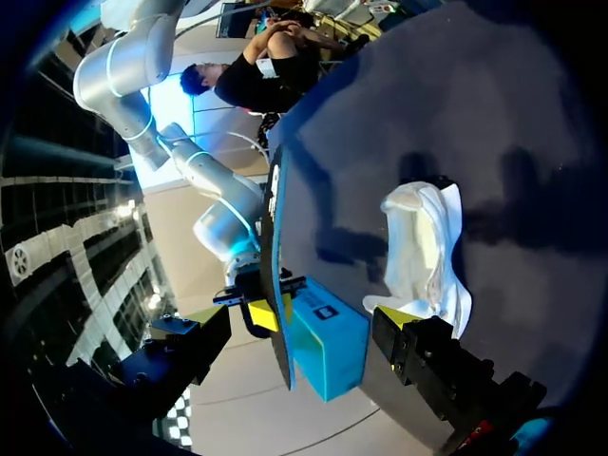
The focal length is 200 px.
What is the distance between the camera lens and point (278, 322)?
16.6 centimetres

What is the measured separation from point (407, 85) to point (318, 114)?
30.3 centimetres

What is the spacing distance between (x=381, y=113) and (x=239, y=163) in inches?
75.80

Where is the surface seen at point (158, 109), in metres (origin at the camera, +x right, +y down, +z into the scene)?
(-1.190, -1.015, 1.101)

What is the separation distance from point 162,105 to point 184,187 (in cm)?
96.9

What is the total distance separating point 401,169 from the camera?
1.022 ft

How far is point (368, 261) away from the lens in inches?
17.39

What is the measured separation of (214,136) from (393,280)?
79.71 inches

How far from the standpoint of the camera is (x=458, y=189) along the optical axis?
0.220 meters

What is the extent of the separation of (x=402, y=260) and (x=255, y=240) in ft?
0.993

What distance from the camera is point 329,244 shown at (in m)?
0.591

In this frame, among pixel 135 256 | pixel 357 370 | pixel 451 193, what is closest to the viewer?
pixel 451 193

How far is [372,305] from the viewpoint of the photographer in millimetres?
221

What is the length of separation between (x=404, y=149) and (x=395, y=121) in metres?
0.056

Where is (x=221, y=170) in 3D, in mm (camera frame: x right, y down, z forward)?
(-191, -147, 435)

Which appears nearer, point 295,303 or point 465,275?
point 465,275

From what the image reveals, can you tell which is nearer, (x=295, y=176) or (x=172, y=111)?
(x=295, y=176)

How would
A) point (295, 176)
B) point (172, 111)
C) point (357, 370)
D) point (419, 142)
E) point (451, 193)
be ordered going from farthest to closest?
point (172, 111)
point (295, 176)
point (357, 370)
point (419, 142)
point (451, 193)

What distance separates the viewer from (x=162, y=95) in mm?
1014

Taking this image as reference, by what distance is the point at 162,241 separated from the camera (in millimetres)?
1938

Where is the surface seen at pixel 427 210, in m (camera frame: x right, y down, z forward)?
(0.141, -0.025, 0.196)

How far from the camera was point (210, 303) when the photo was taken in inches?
91.47

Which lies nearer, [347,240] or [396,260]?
[396,260]
